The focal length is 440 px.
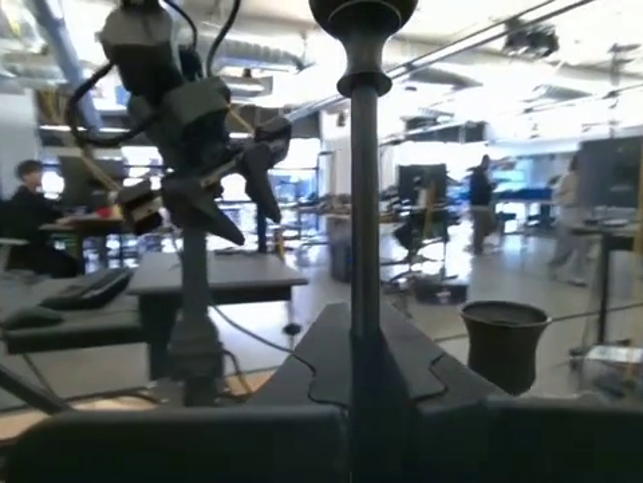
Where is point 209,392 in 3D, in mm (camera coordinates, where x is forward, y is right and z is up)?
(692, -181, -243)

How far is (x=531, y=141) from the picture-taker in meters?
5.379

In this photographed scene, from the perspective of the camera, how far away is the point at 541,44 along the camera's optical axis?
515.7cm

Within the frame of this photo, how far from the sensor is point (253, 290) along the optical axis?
114.1 centimetres

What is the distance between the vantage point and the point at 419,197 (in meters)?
5.076

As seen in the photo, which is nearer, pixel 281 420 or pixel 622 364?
pixel 281 420

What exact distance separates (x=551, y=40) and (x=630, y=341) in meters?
3.717

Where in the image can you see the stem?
[358, 201]

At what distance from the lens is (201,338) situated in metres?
0.671

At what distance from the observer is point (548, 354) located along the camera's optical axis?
3.194 metres

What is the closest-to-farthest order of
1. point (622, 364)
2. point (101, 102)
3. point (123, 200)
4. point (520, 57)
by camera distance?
point (123, 200) → point (622, 364) → point (101, 102) → point (520, 57)

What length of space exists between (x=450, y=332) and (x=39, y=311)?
327.3cm

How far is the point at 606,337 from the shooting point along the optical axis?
10.227 feet

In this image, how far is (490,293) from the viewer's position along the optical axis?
4.615 meters

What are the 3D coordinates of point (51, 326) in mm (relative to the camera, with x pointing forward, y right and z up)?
(1017, -647, -204)

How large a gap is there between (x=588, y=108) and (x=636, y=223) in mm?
3485

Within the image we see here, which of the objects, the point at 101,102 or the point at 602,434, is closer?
the point at 602,434

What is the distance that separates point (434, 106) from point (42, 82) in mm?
4449
